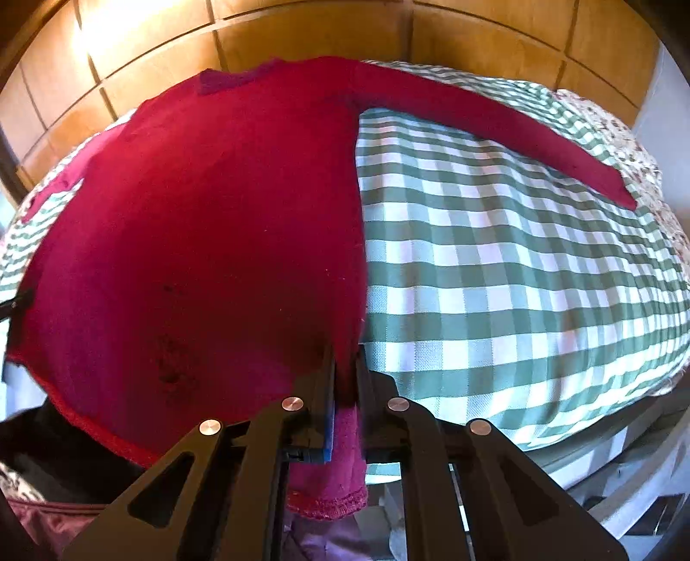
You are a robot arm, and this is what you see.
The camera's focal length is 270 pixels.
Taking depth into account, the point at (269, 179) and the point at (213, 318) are 10.2 centimeters apart.
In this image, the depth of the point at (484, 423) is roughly 6.6 centimeters.
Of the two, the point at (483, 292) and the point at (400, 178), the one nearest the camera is the point at (483, 292).
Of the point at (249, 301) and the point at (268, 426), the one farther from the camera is the point at (249, 301).
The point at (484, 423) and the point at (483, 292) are 9.0 centimeters apart.
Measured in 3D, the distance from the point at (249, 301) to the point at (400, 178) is 13.0 centimeters.
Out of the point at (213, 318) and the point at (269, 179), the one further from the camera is the point at (269, 179).
